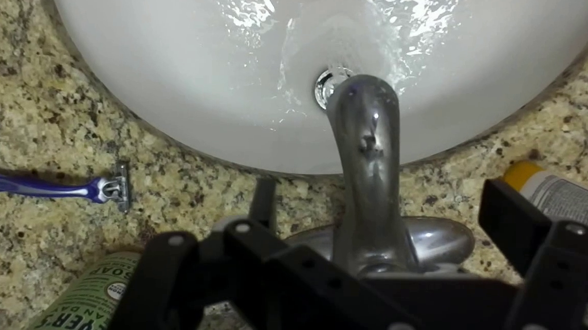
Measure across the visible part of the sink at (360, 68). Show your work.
Real span ≈ 35.3 cm
Edges: (90, 68), (566, 68)
Apparent span = 566 − 90 = 476 px
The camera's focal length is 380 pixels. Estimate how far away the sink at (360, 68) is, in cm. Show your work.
Depth = focal length × real span / apparent span = 380 × 35.3 / 476 = 28.2 cm
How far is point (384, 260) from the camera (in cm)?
23.2
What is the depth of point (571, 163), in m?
0.28
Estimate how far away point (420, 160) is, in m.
0.28
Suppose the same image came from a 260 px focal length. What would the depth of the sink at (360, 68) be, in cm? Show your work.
Depth = focal length × real span / apparent span = 260 × 35.3 / 476 = 19.3 cm
